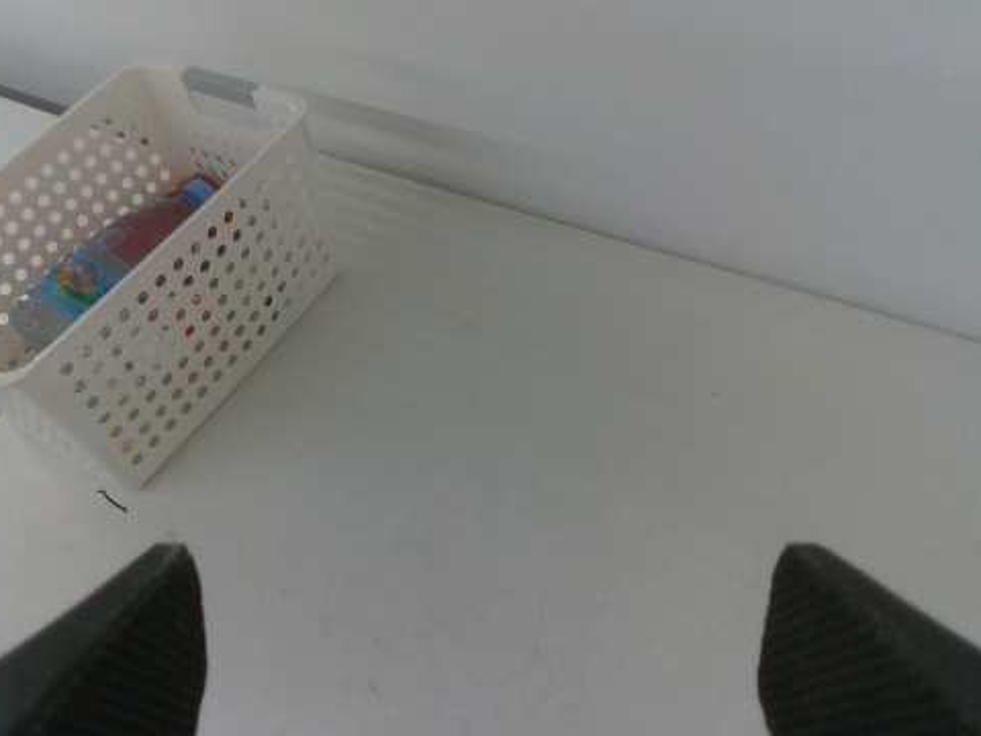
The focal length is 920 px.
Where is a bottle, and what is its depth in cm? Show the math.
Position in the image: (113, 252)
Edges: (19, 334), (197, 174)
Apparent size = sqrt((197 - 19)^2 + (334 - 174)^2) = 239 px
Physical size ≈ 16.4 cm
Depth = focal length * physical size / apparent size = 920 * 16.4 / 239 = 63.1 cm
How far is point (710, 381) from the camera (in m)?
0.578
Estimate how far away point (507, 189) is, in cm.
71.4
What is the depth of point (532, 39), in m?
0.589
